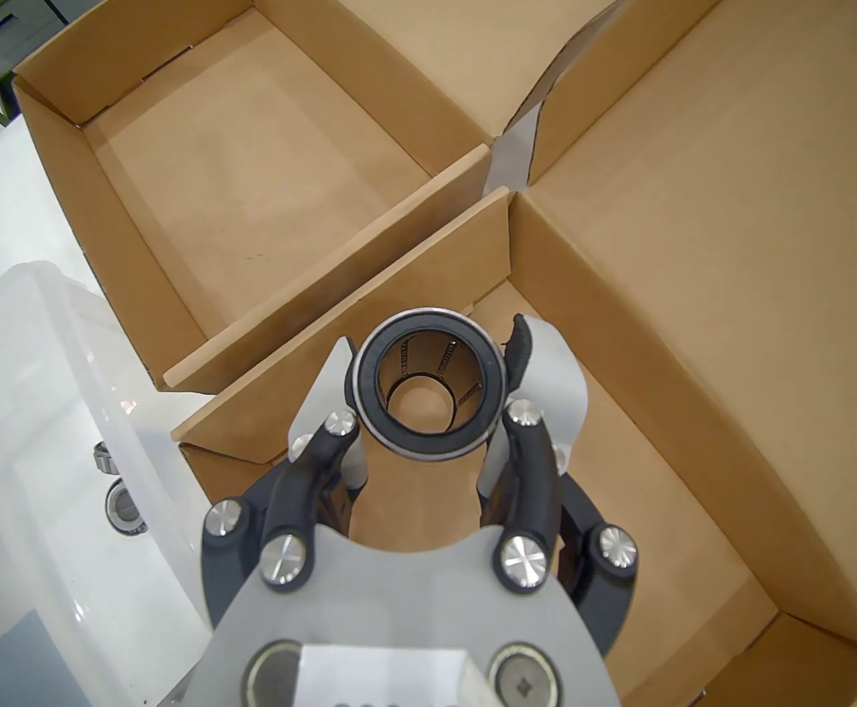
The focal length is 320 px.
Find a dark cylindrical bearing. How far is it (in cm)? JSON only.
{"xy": [438, 345], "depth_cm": 11.6}
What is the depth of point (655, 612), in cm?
17.8
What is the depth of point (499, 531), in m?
0.063
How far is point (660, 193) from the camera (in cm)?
13.4
